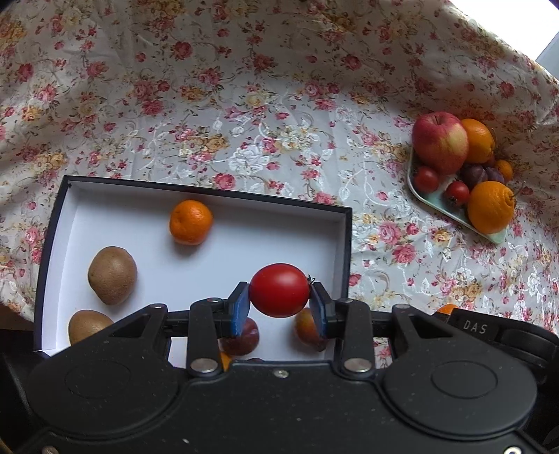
Question: What's the camera's distance to the red tomato at column 280, row 290 in cm? A rough figure will do.
Answer: 14 cm

Question: The box at column 346, row 251 vs point column 232, row 113, which is nearer the lens?
Answer: the box at column 346, row 251

Question: Distance from the box at column 346, row 251 to point column 95, row 110 in cm? A rough figure will do.
Answer: 36 cm

Question: Say which is more distant from the camera: point column 293, row 288 or point column 369, row 238.
Answer: point column 369, row 238

Question: Can you tell how far point column 95, row 110 is from the camera in cm? A rough figure will do.
Answer: 26 cm

Question: Could you tell me how far apart point column 232, row 113 and the red tomato at column 280, row 290 really are in cm? A rough figure will do.
Answer: 26 cm

Question: From where this photo was taken, how far away is point column 122, row 89 in cm? A rough figure will do.
Answer: 26 cm

Question: Can you tell how far point column 477, row 248 is from the camera in cm? A rough figure will do.
Answer: 27 cm

